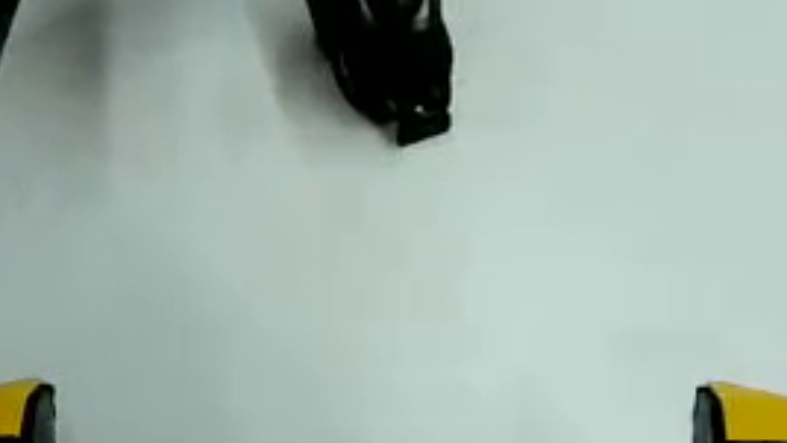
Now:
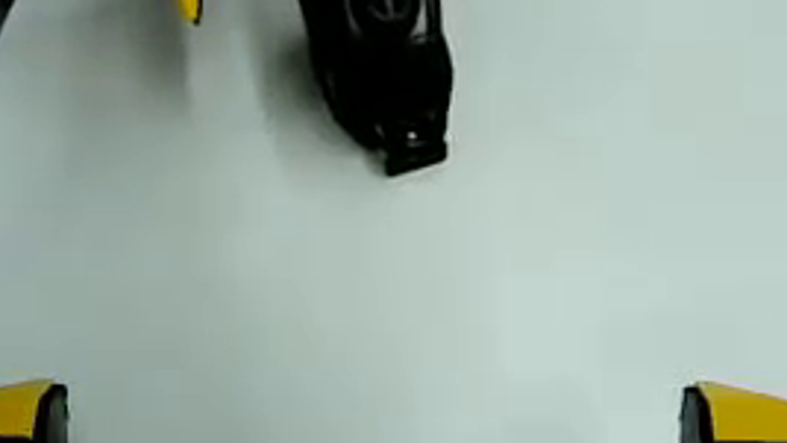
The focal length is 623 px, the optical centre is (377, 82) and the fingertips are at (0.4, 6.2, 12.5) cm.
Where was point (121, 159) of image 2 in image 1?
[135, 153]
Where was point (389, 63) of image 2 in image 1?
[395, 44]
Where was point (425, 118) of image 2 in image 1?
[430, 94]
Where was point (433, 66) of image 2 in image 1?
[435, 46]
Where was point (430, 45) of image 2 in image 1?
[431, 29]
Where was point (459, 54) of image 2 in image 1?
[457, 36]
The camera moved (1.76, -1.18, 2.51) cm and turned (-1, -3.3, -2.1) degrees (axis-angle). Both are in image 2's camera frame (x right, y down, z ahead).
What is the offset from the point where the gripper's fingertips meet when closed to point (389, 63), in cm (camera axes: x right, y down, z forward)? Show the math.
In image 1: (395, 44)
Lens distortion: small
Corrected for the turn = (395, 44) rotated by (1, 3.3, 2.1) degrees = (433, 34)
Disparity in x = 433 - 389 = 44 px
Pixels from centre = 433 - 377 = 56 px
Depth = (focal length · move right - pixels from centre · move ahead) / disparity = (623 · 1.76 - 56 · 2.51) / 44 = (1096.48 - 140.56) / 44 = 955.92 / 44 = 21.7 cm
Right of the camera = (x - centre x) · depth / focal length = (389 - 377) · 21.7 / 623 = 0.4 cm
Down from the camera = (y - centre y) · depth / focal length = (63 - 82) · 21.7 / 623 = -0.7 cm
Offset = (right, down, depth) - fingertips = (0.4, -0.7, 21.7) - (0.4, 6.2, 12.5) = (0.0, -6.9, 9.2) cm
Between the fingers? no
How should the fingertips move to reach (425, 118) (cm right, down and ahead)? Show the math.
In image 1: (430, 94)
Lens distortion: small
Corrected for the turn = (430, 94) rotated by (1, 3.3, 2.1) degrees = (466, 86)
Disparity in x = 466 - 425 = 41 px
Pixels from centre = 466 - 377 = 89 px
Depth = (focal length · move right - pixels from centre · move ahead) / disparity = (623 · 1.76 - 89 · 2.51) / 41 = (1096.48 - 223.39) / 41 = 873.09 / 41 = 21.3 cm
Right of the camera = (x - centre x) · depth / focal length = (425 - 377) · 21.3 / 623 = 1.6 cm
Down from the camera = (y - centre y) · depth / focal length = (118 - 82) · 21.3 / 623 = 1.2 cm
Offset = (right, down, depth) - fingertips = (1.6, 1.2, 21.3) - (0.4, 6.2, 12.5) = (1.2, -5.0, 8.8) cm
Between the fingers? no
